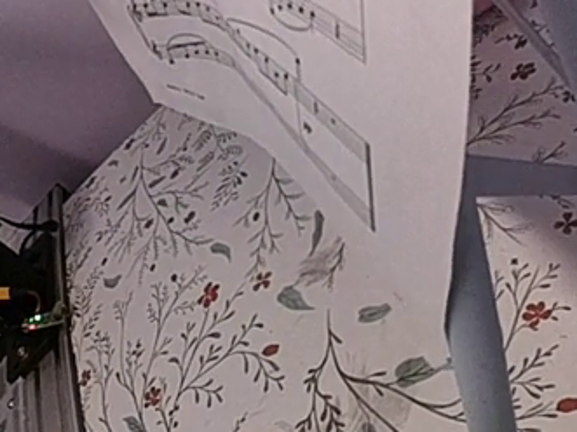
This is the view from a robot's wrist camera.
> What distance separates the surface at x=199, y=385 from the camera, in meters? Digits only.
0.343
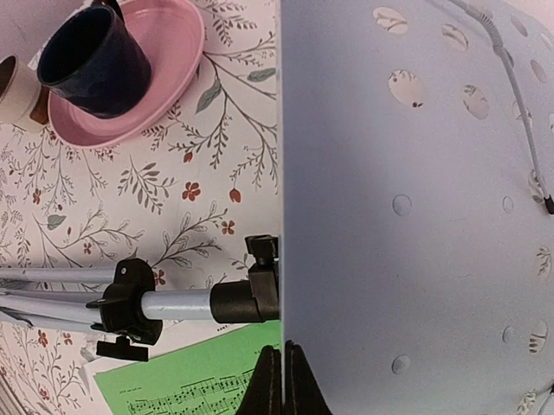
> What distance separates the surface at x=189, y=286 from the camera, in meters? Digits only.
0.229
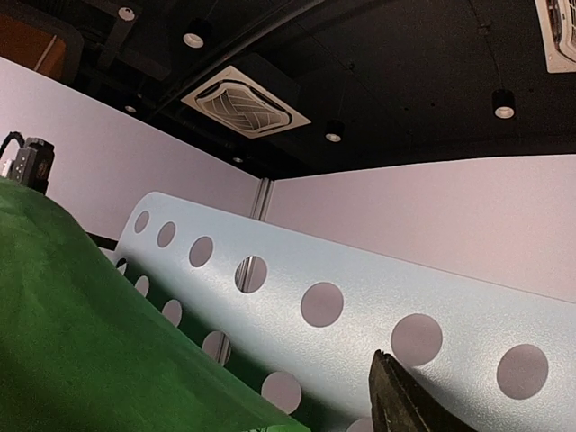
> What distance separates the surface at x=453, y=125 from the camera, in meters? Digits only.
3.377
